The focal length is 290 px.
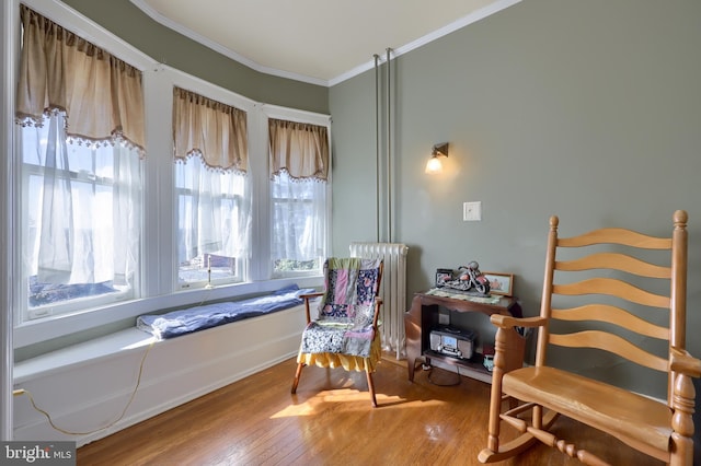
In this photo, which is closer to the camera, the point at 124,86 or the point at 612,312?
the point at 612,312

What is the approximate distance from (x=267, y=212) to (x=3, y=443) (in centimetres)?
208

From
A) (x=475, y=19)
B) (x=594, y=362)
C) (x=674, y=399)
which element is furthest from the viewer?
(x=475, y=19)

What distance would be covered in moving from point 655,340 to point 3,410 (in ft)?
9.29

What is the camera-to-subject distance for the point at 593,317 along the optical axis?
1.48 metres

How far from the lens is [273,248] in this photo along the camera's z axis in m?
2.85

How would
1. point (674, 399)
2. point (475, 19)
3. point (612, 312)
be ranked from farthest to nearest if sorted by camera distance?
1. point (475, 19)
2. point (612, 312)
3. point (674, 399)

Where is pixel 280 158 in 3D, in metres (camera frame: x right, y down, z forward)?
(-0.69, -0.74, 2.86)

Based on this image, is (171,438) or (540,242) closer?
(171,438)

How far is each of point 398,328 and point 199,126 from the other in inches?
91.7

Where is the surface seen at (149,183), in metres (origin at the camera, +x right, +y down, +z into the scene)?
(-1.43, -0.35, 2.06)

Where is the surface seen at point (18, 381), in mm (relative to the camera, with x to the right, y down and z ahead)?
(-1504, 672, 1313)

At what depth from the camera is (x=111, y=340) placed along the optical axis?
176 cm

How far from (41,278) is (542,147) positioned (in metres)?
3.07

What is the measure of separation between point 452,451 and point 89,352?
200 centimetres

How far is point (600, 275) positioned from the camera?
172 cm

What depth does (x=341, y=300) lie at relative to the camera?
235 centimetres

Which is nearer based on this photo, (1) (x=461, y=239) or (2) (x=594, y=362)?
(2) (x=594, y=362)

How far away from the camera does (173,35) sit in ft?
7.28

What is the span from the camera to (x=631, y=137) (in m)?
1.63

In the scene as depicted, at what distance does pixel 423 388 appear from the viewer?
2.03m

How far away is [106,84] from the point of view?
180cm

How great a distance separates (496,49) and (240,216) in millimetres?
2413
